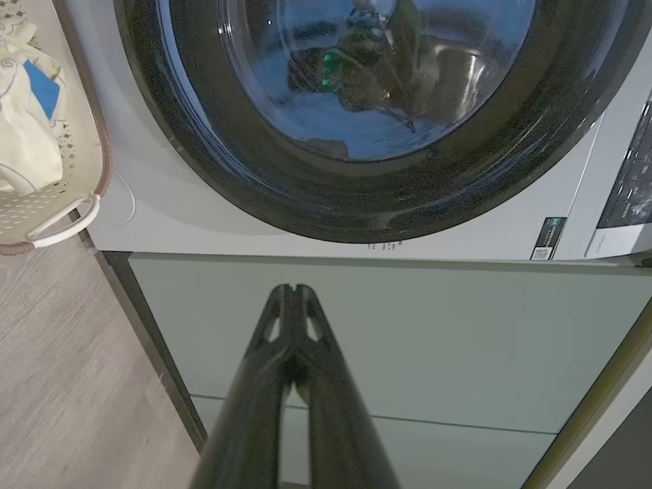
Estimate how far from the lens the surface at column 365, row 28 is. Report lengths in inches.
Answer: 15.2 inches or so.
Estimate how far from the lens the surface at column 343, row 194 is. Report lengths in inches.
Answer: 17.4 inches or so.
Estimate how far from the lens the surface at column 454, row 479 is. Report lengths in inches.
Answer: 35.0 inches or so.
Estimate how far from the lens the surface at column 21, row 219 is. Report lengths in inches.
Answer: 14.5 inches or so.
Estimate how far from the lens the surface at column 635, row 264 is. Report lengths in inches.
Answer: 19.2 inches or so.
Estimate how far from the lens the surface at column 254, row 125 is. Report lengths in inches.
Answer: 16.7 inches or so.
